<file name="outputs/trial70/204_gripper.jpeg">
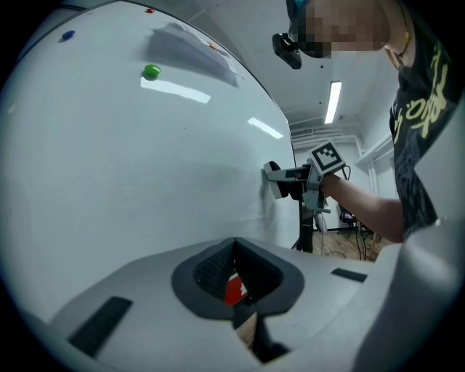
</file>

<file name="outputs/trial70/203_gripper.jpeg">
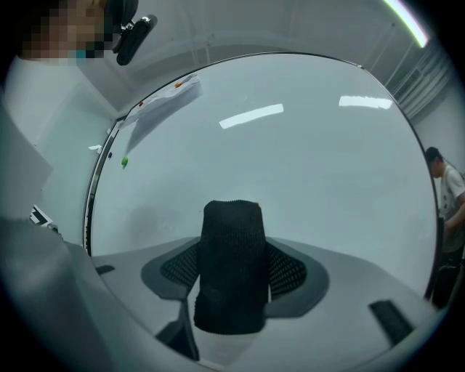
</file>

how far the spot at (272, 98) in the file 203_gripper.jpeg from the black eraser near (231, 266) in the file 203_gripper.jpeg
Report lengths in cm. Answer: Around 23.8 centimeters, point to point.
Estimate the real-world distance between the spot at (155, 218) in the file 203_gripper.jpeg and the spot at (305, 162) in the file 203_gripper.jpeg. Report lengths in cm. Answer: That's roughly 22.7 centimeters.
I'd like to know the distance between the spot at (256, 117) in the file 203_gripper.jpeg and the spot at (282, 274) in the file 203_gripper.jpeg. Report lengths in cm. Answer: They're about 18.9 centimeters apart.
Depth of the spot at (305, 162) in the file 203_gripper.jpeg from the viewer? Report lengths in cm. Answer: The spot at (305, 162) in the file 203_gripper.jpeg sits about 11.3 centimeters away.
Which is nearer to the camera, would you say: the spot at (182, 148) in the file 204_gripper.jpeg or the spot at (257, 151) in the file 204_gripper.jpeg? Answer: I'd say the spot at (182, 148) in the file 204_gripper.jpeg.
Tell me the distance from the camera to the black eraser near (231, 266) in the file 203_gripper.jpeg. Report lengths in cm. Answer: Somewhere near 7.3 centimeters.
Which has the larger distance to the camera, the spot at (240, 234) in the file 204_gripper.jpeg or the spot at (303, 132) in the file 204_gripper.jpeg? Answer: Farther: the spot at (303, 132) in the file 204_gripper.jpeg
